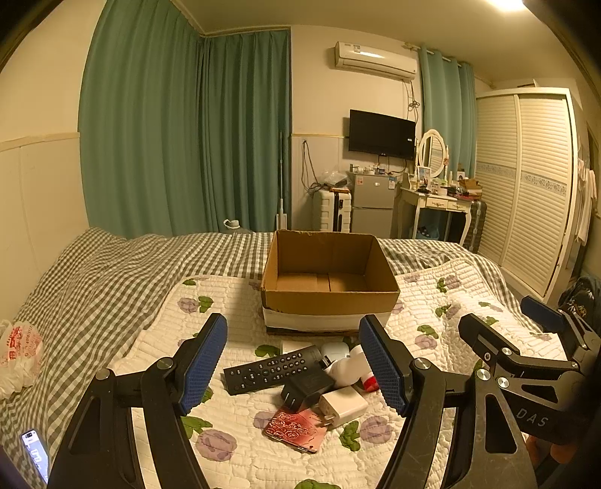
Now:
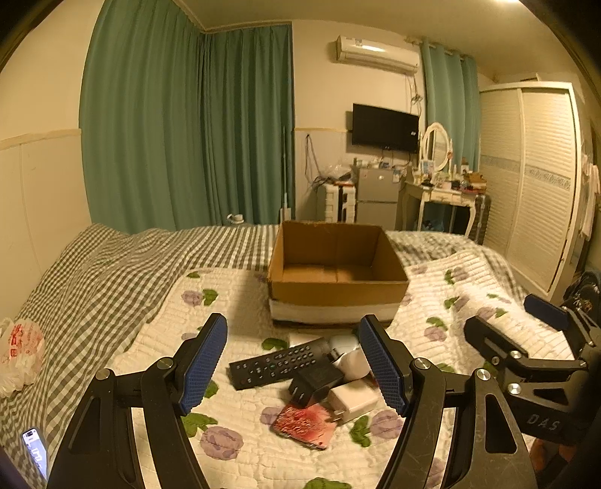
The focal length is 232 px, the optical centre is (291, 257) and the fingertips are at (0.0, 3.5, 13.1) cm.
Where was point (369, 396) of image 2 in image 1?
[358, 402]
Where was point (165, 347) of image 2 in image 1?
[162, 353]
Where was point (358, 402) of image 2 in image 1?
[348, 408]
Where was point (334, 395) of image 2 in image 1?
[324, 401]
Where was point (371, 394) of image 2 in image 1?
[360, 400]
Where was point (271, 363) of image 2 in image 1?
[264, 369]
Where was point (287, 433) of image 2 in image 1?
[279, 437]
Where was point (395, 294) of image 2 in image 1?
[386, 303]
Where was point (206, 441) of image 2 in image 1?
[201, 443]
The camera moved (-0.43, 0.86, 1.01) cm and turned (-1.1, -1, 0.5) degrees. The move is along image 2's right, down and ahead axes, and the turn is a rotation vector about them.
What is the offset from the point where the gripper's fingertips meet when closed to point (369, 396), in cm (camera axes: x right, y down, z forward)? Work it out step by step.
In image 1: (358, 402)
Lens distortion: too large to triangulate
Depth: about 25.0 cm
Right of the camera: about 10.1 cm
Down from the camera: about 18.1 cm
From the fingertips = (right, down, depth) - fingertips = (10.1, 18.1, 25.0) - (0.0, 3.5, 13.1) = (10.1, 14.6, 11.9) cm
Between the fingers? no
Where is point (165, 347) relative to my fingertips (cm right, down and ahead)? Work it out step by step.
In image 1: (162, 353)
Lens distortion: too large to triangulate
Depth: about 26.6 cm
Right of the camera: about -17.2 cm
Down from the camera: about 12.3 cm
From the fingertips = (right, down, depth) - fingertips = (-17.2, 12.3, 26.6) - (0.0, 3.5, 13.1) = (-17.2, 8.8, 13.5) cm
Between the fingers? no
